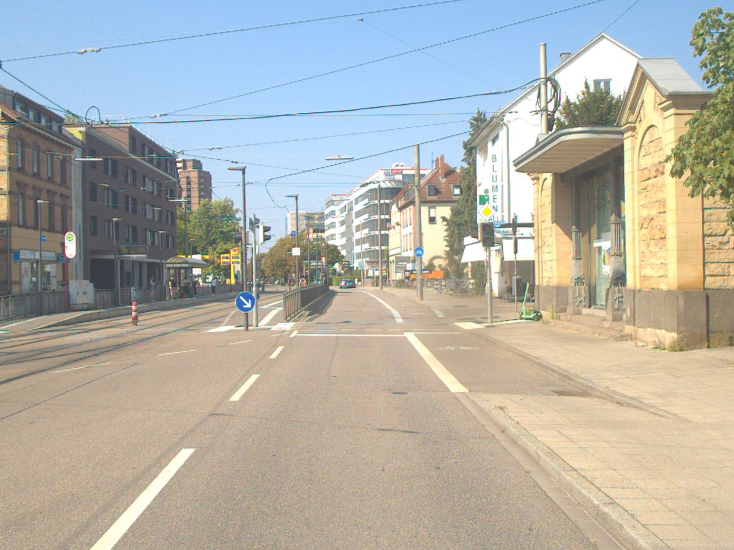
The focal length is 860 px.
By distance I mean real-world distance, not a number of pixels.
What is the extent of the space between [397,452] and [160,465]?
2.05 metres

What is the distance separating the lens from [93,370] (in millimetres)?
15627

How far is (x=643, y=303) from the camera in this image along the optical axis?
1786 cm

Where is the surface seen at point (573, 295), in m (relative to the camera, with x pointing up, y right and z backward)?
(-0.52, 5.55, -23.27)

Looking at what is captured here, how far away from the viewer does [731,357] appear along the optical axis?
47.8 feet

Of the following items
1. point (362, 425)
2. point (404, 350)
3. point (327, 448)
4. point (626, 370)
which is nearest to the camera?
point (327, 448)

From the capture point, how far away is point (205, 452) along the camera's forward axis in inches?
303

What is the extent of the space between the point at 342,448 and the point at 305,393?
3.84m

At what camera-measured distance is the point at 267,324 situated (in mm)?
30118

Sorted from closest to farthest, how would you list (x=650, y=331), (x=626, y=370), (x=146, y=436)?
(x=146, y=436) → (x=626, y=370) → (x=650, y=331)

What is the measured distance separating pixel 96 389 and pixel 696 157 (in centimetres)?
888

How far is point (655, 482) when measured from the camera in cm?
623

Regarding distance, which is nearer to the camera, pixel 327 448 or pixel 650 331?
pixel 327 448

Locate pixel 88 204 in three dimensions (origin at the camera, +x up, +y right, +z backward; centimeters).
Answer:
(594, -2457, -7600)

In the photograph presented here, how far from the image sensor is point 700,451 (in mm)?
7443

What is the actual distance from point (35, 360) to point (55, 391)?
20.7ft

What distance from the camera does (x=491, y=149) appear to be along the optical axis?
53.9 m

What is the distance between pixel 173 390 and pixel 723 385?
7.54 meters

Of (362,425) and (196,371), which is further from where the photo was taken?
(196,371)

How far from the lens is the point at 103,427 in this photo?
30.4ft

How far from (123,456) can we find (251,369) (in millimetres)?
7352

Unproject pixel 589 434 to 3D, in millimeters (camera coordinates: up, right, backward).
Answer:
(-1470, 2161, -8387)

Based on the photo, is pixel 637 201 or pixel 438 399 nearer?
pixel 438 399
